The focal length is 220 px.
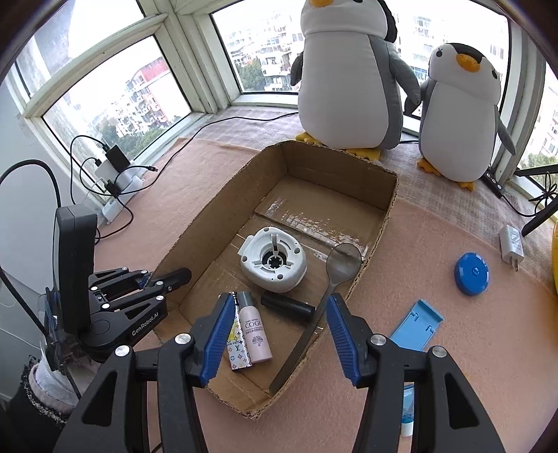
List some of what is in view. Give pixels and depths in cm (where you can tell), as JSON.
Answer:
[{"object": "patterned lighter", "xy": [238, 345], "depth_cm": 18.7}, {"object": "black cylinder", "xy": [288, 307], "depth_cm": 19.1}, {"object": "metal spoon", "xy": [340, 261], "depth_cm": 22.0}, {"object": "light-blue stand", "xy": [417, 324], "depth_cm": 16.8}, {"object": "power strip", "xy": [131, 187], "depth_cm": 39.8}, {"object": "white charger", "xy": [511, 246]}]

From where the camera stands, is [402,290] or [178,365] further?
[402,290]

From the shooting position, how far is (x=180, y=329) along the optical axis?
0.20 metres

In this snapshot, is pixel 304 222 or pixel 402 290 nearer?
pixel 402 290

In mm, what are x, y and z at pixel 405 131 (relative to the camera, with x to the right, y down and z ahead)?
(233, -206, 314)

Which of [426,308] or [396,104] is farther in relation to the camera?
[396,104]

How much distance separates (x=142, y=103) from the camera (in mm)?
398

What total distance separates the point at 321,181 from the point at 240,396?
26.1 centimetres

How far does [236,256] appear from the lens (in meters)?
0.25

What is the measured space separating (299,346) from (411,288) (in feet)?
0.42

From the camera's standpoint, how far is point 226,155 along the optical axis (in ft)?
1.25

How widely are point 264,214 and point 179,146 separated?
0.37 meters

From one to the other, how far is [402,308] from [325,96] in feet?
0.95

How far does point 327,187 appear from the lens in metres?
0.27

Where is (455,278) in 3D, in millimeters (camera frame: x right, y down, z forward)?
(194, 41, 178)

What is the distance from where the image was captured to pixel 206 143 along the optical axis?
0.44 m

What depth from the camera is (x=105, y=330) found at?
0.10 meters

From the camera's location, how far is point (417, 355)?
65mm
